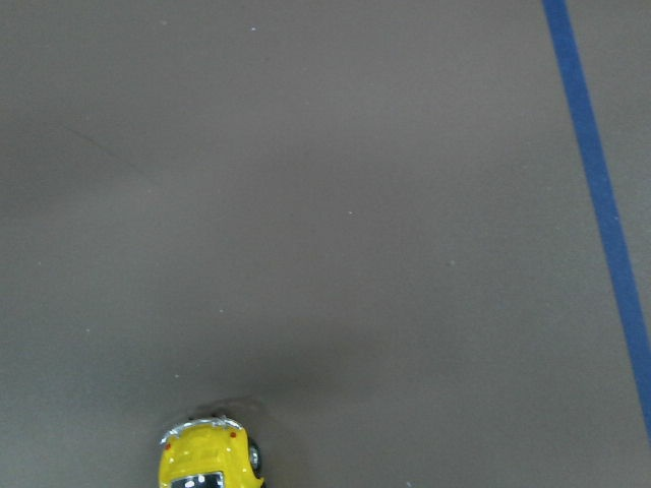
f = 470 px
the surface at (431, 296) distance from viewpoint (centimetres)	22.2
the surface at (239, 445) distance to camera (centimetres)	22.0
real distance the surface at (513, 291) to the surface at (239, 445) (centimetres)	14.7
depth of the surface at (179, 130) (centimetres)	23.1
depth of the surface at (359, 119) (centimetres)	22.2
